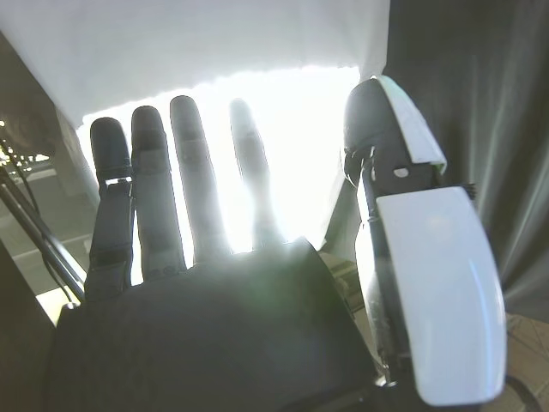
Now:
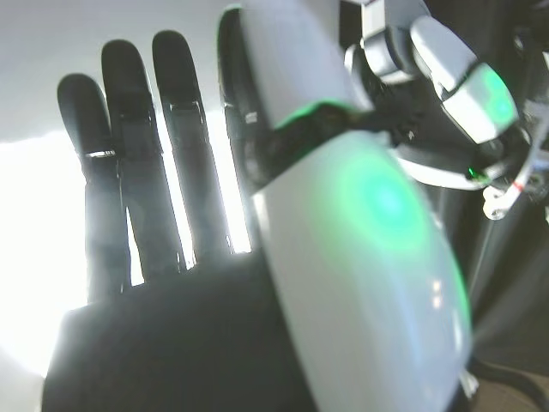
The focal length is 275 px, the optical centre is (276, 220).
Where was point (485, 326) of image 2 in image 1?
[519, 295]
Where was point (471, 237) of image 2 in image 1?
[511, 209]
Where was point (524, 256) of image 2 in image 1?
out of view
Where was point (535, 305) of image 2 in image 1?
out of view
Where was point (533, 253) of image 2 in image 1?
out of view
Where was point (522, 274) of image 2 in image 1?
out of view
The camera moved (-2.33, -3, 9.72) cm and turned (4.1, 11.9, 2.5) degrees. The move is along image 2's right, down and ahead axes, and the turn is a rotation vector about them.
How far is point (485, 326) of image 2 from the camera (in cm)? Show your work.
Match in image 1: (519, 295)
Lens distortion: too large to triangulate
Estimated depth ~ 50.2 cm
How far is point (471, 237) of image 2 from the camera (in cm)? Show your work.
Match in image 1: (511, 209)
Lens distortion: too large to triangulate
Estimated depth ~ 50.7 cm
